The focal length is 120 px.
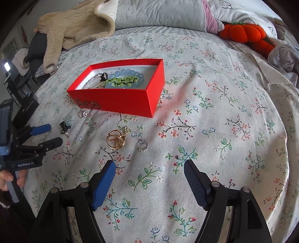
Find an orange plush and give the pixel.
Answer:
[243, 34]

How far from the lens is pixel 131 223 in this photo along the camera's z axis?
10.6 centimetres

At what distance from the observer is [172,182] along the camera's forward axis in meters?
0.134

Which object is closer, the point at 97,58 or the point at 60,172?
the point at 60,172

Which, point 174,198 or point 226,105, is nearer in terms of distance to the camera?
point 174,198

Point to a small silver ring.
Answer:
[143,145]

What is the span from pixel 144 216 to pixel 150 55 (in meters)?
0.400

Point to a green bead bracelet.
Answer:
(121, 81)

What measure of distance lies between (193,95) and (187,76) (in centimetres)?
6.9

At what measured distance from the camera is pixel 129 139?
17.0 cm

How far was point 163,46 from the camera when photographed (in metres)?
0.330

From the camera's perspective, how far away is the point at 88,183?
0.237 feet

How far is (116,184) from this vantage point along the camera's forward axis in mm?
133

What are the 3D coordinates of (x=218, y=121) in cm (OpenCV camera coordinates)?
(11.4, -1.7, 16.8)

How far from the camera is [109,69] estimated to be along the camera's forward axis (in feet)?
0.697

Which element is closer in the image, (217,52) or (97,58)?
(217,52)

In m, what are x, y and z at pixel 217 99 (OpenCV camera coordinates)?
(0.130, -0.062, 0.190)

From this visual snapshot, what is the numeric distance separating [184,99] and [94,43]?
0.536m

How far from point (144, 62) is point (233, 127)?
0.197 metres

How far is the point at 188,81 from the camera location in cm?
21.5
